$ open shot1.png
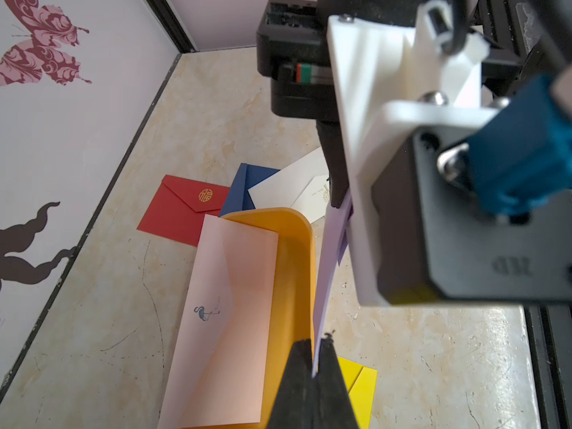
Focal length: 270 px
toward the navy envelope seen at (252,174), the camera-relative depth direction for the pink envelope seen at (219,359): farther
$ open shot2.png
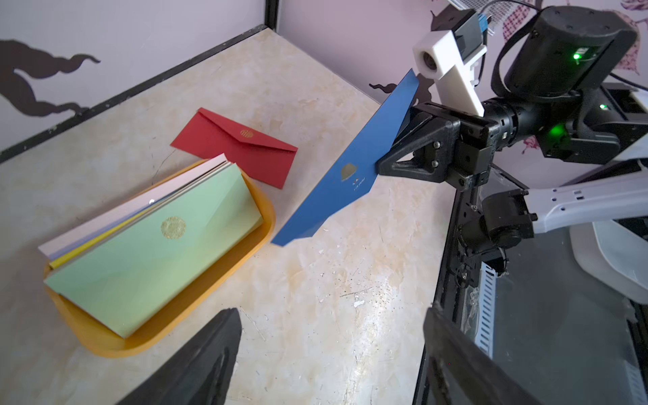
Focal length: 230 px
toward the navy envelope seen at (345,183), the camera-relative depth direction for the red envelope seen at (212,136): closer
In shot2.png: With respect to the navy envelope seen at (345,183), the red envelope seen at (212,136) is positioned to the left in the frame.
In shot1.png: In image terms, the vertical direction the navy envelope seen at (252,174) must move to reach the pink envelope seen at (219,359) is down.
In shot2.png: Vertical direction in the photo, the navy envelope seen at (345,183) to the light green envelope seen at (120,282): down.
